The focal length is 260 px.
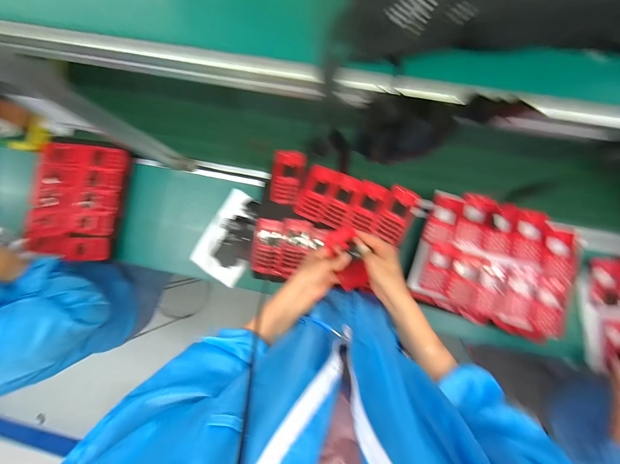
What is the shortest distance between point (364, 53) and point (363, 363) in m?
0.340

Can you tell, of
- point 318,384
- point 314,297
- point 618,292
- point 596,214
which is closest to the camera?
point 318,384

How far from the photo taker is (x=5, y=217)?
929 mm

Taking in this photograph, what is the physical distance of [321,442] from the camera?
22.6 cm

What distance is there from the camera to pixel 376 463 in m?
0.205

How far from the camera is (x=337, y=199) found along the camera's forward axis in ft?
2.012

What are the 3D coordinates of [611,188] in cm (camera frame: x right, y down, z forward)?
(89.7, -13.1, 78.5)

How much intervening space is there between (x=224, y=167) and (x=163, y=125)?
0.205m

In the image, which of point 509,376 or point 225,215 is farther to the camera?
point 509,376

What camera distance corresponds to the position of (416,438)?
0.245 m

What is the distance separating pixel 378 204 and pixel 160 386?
1.672 ft

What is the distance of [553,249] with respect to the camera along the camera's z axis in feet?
2.063

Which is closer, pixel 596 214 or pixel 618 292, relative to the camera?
pixel 618 292

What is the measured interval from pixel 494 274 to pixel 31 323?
1.098 m

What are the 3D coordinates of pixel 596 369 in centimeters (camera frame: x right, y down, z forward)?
(73.7, 35.3, 67.8)

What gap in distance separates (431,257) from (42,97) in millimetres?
804

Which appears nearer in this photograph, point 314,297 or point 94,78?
point 314,297

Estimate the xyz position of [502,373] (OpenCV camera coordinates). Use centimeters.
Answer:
(87.5, 64.2, 119.7)

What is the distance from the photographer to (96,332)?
0.789 meters

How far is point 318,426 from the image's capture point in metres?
0.233

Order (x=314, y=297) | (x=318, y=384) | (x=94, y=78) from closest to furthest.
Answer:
(x=318, y=384), (x=314, y=297), (x=94, y=78)

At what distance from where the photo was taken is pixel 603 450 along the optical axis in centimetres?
59.6

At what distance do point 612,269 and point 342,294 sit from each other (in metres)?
0.740
